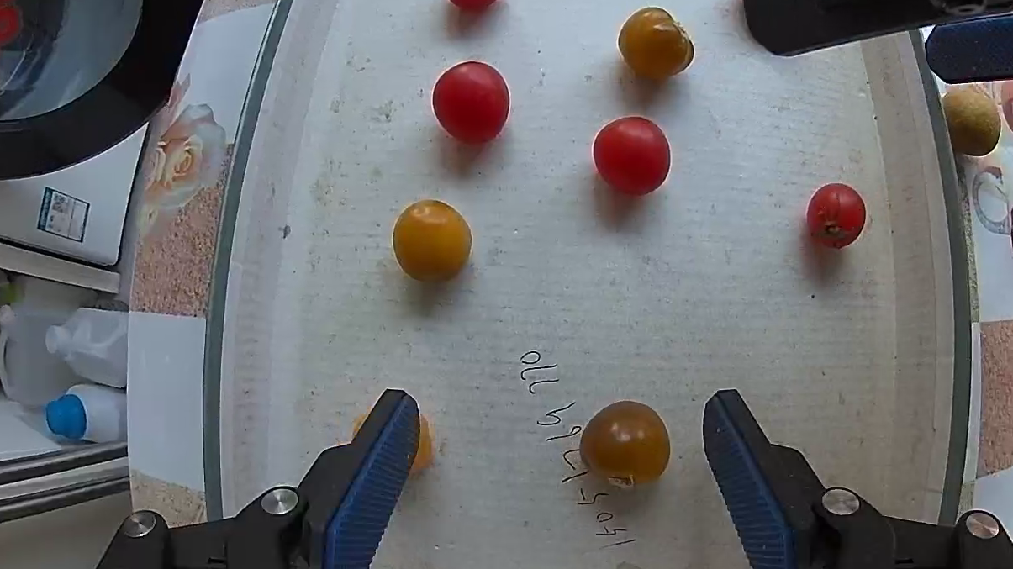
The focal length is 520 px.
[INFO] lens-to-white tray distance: 0.145m.
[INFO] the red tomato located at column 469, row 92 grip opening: 0.022m.
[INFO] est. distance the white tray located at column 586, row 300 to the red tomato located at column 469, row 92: 0.067m.
